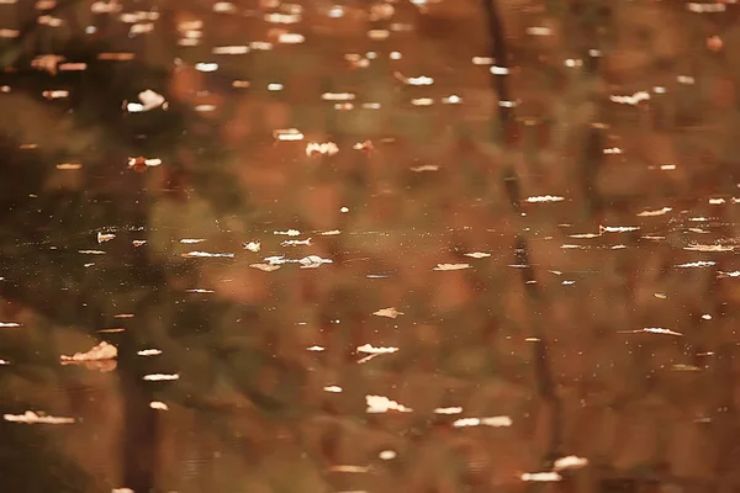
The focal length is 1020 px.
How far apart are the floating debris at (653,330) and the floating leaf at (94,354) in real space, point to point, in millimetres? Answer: roughly 1052 mm
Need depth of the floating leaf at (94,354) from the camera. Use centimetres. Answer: Estimated at 188.8 cm.
